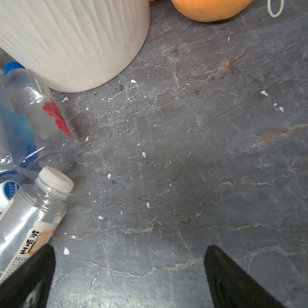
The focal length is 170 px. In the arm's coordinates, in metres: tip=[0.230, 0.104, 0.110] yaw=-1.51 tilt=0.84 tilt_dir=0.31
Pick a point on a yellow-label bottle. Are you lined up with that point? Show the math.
Yellow-label bottle: pixel (14, 240)
Going straight down, the gripper lands at: (153, 235)
Gap right in the picture ~ -0.128 m
Gap up in the picture ~ -0.002 m
Picture right, in the arm's axes = (cos(yaw), sin(yaw)) = (cos(-1.51), sin(-1.51)) = (0.061, -0.998)
Picture up, in the arm's axes = (-sin(yaw), cos(yaw)) = (0.998, 0.061)
Move = gap right * picture right + gap up * picture up = -0.128 * (0.061, -0.998) + (-0.002) * (0.998, 0.061) = (-0.010, 0.128) m
Goal = tip + move = (0.230, 0.104) + (-0.010, 0.128) = (0.220, 0.232) m
Length of the move = sqrt((-0.010)**2 + 0.128**2) = 0.128 m
Lined up (within 0.02 m)? 0.128 >= 0.02, so no
